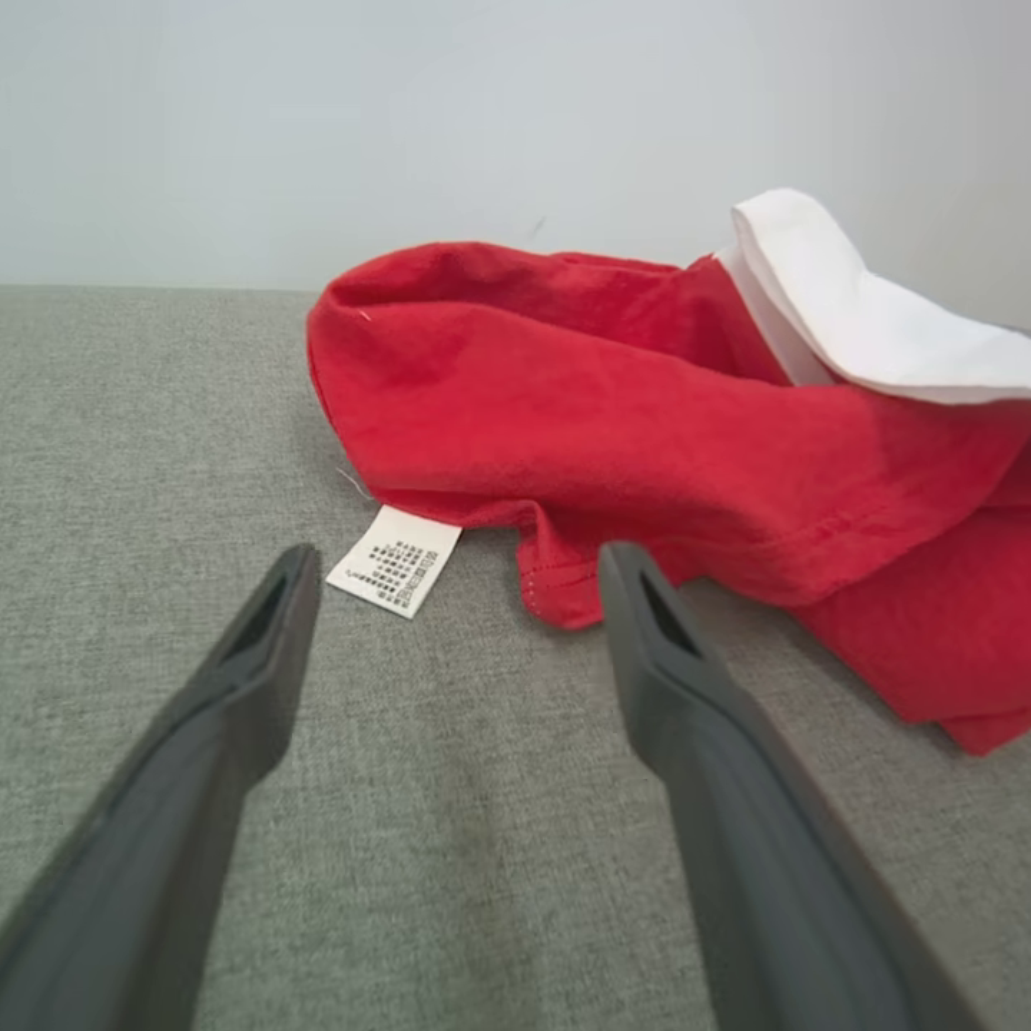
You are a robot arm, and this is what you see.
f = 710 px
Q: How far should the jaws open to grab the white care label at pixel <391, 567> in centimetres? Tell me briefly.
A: 2.3 centimeters
